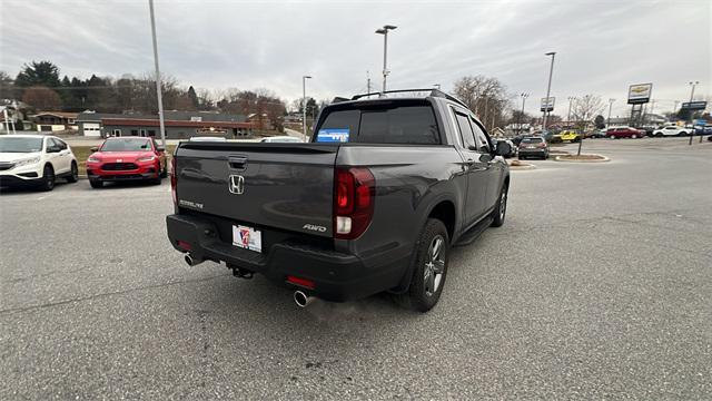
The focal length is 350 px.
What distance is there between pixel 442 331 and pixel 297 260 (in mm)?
1381

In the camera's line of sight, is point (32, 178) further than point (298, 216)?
Yes

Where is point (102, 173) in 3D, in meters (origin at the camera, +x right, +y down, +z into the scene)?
(-6.81, -0.73, 9.47)

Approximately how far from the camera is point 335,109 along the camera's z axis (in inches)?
166

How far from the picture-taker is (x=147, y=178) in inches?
394

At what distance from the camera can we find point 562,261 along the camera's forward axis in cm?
439

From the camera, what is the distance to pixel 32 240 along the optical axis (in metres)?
4.98

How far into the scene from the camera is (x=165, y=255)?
4391mm

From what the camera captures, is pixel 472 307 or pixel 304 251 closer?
pixel 304 251

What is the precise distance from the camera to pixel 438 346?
103 inches

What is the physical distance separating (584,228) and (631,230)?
28.9 inches

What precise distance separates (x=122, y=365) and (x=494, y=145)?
4.98 meters

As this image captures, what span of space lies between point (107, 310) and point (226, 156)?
1.79 metres

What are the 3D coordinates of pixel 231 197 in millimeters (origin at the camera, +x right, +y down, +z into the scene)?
(-937, -21, 2660)

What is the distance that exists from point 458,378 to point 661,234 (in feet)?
17.6

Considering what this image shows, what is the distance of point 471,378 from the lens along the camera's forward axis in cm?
227

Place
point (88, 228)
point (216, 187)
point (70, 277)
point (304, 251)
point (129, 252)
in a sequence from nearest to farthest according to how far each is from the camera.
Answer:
1. point (304, 251)
2. point (216, 187)
3. point (70, 277)
4. point (129, 252)
5. point (88, 228)

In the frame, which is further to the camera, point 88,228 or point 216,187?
point 88,228

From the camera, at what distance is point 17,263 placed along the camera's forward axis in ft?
13.5

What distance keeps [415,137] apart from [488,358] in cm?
216

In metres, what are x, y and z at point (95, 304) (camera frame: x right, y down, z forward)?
(-2.34, 0.93, 3.15)

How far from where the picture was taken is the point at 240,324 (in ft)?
9.37

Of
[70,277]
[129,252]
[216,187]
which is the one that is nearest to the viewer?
[216,187]
